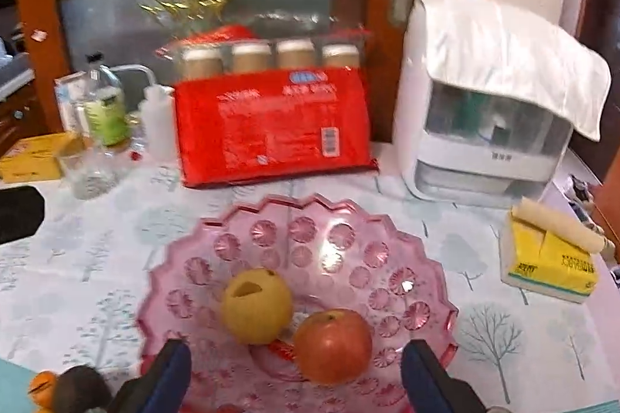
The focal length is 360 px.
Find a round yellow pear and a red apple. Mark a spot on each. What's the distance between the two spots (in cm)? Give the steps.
Round yellow pear: pixel (256, 299), depth: about 31.0 cm
Red apple: pixel (331, 341), depth: about 28.2 cm
Difference in the image plane: about 7.0 cm
Depth difference = 31.0 - 28.2 = 2.8 cm
Straight-line distance = sqrt(difference in the image plane^2 + depth difference^2) = sqrt(7.0^2 + 2.8^2) = 7.5 cm
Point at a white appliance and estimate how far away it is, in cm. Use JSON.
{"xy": [497, 88], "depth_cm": 33.8}
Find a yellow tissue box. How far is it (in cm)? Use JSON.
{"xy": [540, 262], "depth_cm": 35.7}
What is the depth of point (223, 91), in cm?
44.3
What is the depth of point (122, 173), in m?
0.558
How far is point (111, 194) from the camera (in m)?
0.517
